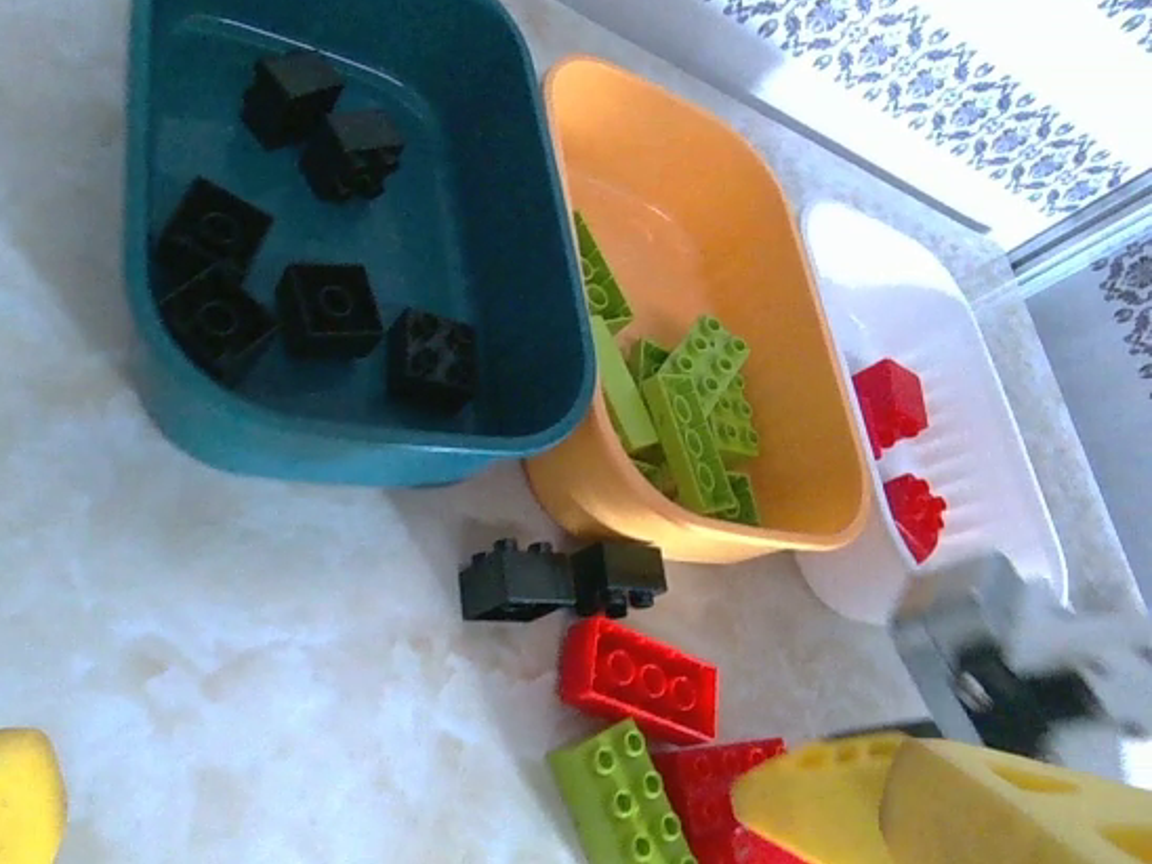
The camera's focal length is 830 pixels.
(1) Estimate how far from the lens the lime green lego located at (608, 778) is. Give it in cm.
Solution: 30.2
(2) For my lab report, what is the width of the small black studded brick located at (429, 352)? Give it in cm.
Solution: 3.5
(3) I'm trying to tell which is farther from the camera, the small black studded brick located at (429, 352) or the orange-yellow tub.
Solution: orange-yellow tub
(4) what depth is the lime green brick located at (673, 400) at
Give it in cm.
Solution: 36.5
